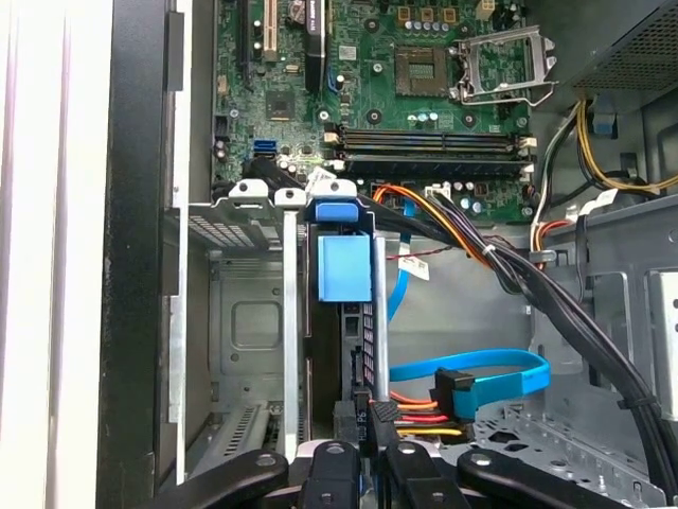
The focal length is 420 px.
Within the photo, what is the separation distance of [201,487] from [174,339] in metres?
0.067

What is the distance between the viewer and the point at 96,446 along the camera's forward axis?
0.451ft

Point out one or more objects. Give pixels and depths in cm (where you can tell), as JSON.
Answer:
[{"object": "metal drive cage", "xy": [290, 318], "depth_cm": 16.7}, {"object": "blue data cable", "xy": [486, 376]}, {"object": "disk", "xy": [355, 349], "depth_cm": 16.9}]

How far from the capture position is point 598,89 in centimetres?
30.9

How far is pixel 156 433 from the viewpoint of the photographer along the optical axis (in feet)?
0.463

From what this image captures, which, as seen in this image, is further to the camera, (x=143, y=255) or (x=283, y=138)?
(x=283, y=138)

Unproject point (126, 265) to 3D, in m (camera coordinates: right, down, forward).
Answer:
(-0.072, 0.002, 0.143)

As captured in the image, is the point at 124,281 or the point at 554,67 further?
the point at 554,67

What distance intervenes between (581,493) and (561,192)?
296 mm

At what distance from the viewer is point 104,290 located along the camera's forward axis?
5.59 inches

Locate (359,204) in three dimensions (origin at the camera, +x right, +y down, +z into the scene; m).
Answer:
(0.009, -0.023, 0.171)

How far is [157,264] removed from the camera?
0.145 metres

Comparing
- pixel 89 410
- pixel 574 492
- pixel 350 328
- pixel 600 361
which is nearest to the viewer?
pixel 574 492

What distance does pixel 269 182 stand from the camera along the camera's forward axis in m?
0.254

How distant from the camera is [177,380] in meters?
0.148

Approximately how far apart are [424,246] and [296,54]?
0.576 ft

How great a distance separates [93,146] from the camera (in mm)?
146

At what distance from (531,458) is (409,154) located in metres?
0.217
